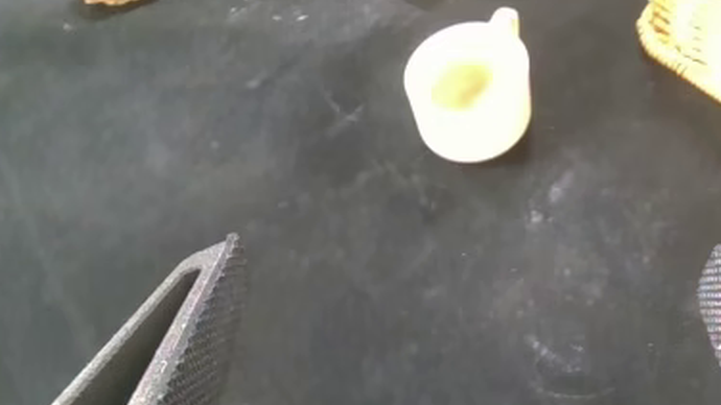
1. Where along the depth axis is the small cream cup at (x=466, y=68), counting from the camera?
28.2 cm
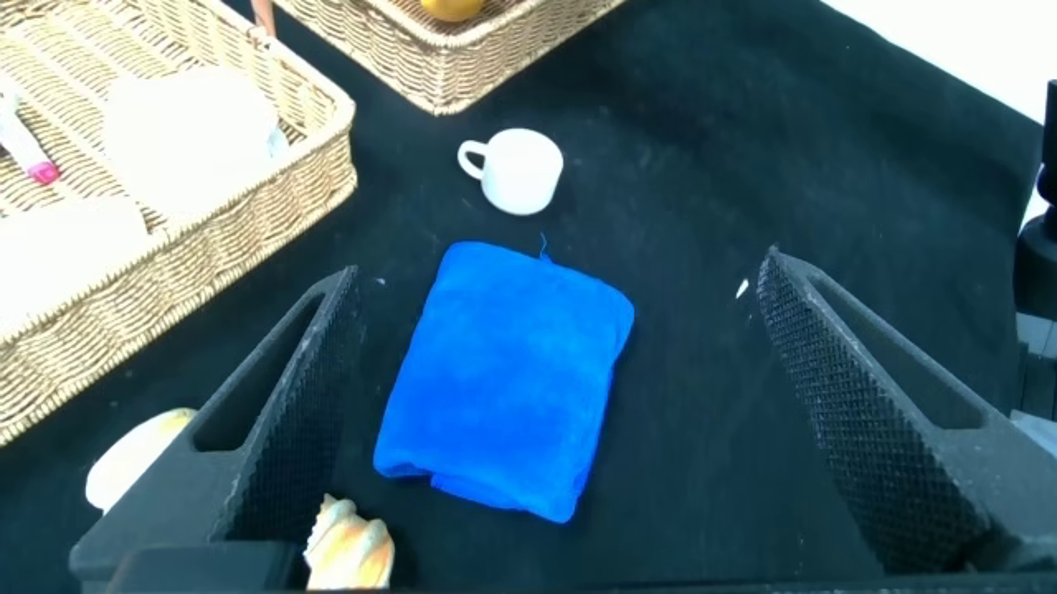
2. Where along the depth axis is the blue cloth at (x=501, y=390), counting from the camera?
28.8 cm
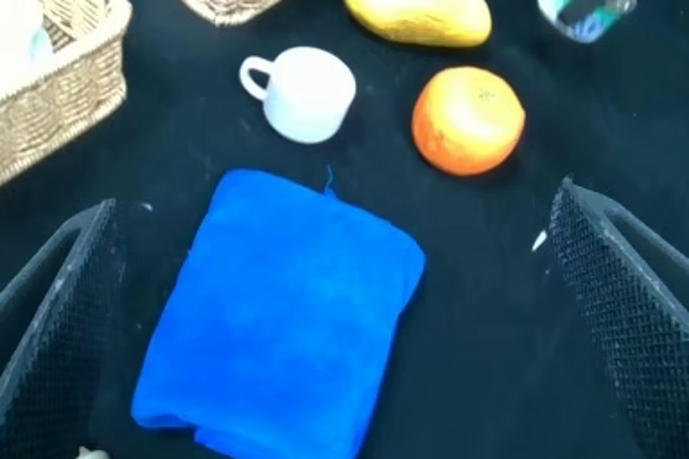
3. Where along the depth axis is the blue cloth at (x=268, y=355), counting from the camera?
27.4 cm
